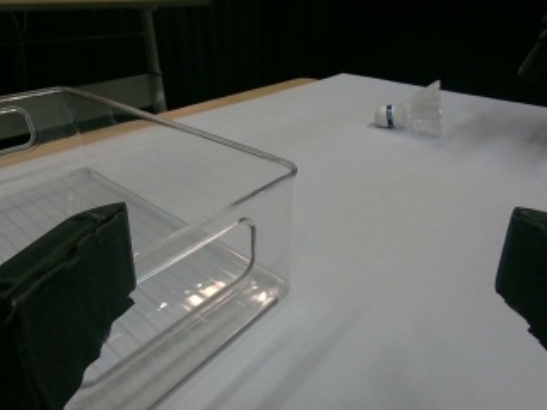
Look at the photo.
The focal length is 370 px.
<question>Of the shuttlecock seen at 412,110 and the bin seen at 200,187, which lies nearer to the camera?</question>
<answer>the bin</answer>
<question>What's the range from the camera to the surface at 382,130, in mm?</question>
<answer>approximately 452 mm</answer>
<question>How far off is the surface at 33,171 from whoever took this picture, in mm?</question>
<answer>approximately 338 mm</answer>
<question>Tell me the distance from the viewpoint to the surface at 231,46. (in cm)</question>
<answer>approximately 167.5 cm</answer>
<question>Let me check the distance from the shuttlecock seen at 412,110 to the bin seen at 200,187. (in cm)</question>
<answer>approximately 31.6 cm</answer>
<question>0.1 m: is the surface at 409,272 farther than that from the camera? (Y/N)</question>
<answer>Y</answer>
